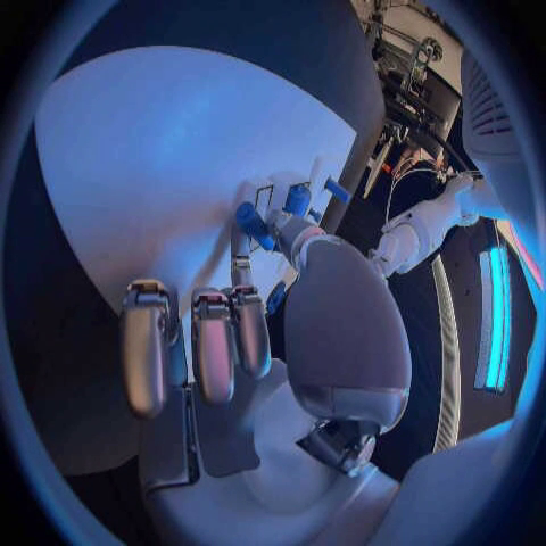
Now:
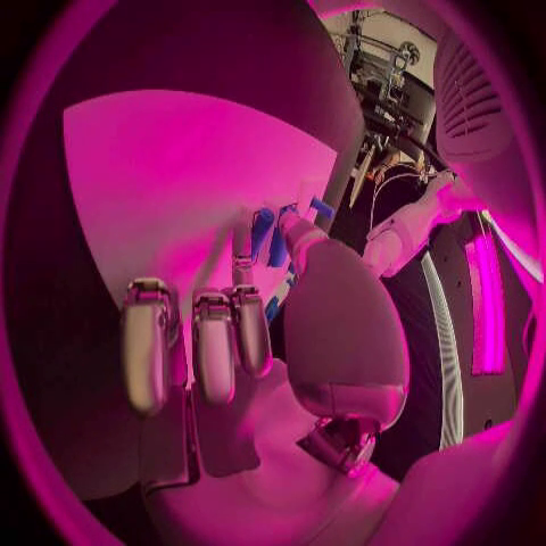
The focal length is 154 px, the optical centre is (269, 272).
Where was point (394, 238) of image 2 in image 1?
[410, 233]
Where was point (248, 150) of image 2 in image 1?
[259, 114]
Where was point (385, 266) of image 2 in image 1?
[399, 262]
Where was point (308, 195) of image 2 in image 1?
[323, 175]
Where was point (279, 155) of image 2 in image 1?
[294, 124]
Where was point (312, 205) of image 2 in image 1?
[326, 186]
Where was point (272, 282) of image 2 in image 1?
[281, 264]
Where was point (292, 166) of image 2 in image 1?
[308, 140]
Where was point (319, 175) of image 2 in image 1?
[336, 155]
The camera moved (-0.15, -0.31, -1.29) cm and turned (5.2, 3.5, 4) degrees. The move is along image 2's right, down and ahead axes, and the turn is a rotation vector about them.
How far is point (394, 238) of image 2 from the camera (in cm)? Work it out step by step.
In image 1: (410, 233)
Lens distortion: too large to triangulate
Depth by eye: about 31.2 cm
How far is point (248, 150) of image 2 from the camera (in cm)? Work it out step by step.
In image 1: (259, 114)
Lens distortion: too large to triangulate
Depth by eye: about 10.5 cm
